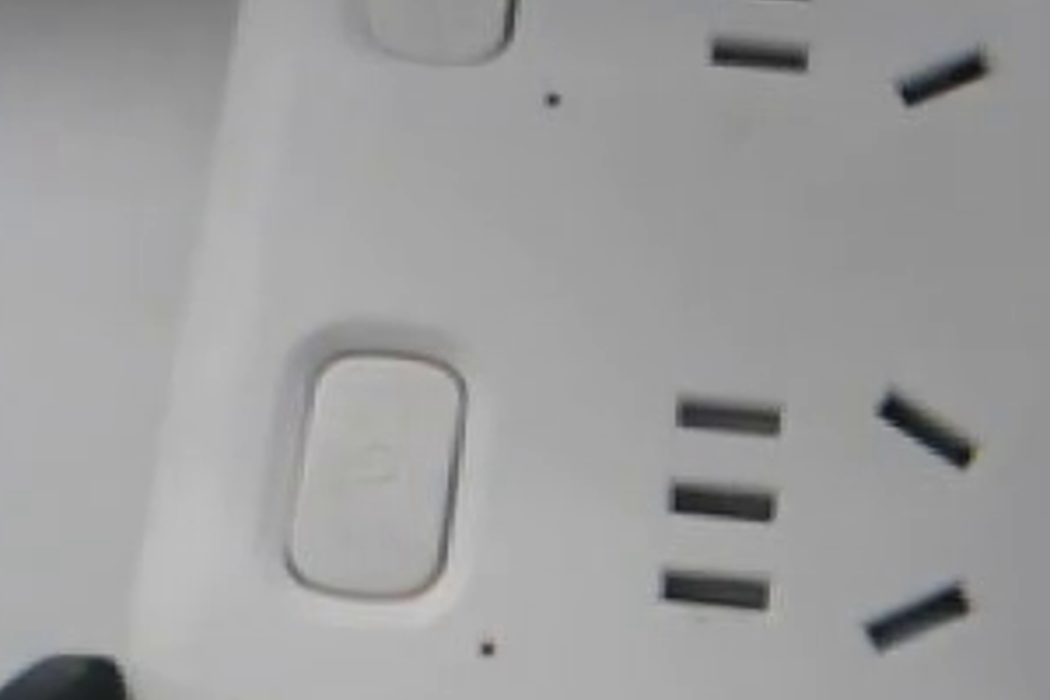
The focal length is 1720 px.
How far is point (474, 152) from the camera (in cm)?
11.4
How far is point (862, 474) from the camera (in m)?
0.11
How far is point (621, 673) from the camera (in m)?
0.10
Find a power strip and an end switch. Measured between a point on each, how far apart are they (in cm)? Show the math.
Power strip: pixel (656, 323), depth ~ 11.0 cm
End switch: pixel (376, 470), depth ~ 10.8 cm
Difference across the image ~ 2.0 cm
Depth difference = 11.0 - 10.8 = 0.2 cm
Straight-line distance = sqrt(difference across the image**2 + depth difference**2) = sqrt(2.0**2 + 0.2**2) = 2.0 cm
